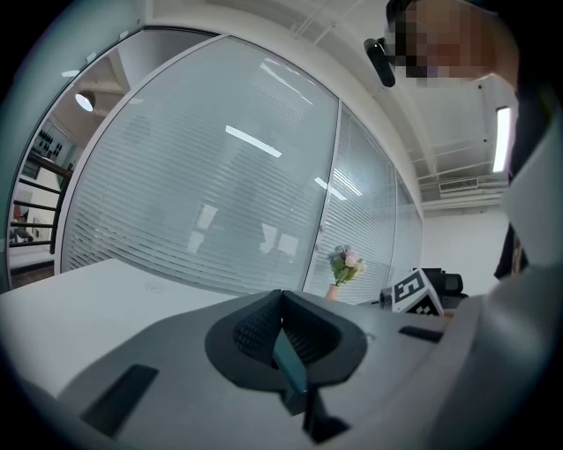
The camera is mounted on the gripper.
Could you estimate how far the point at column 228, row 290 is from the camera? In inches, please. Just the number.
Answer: 18.7
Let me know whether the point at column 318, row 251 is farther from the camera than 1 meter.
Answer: No
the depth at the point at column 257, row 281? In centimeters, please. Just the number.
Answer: 52.9
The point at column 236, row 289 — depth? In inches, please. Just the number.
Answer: 19.3
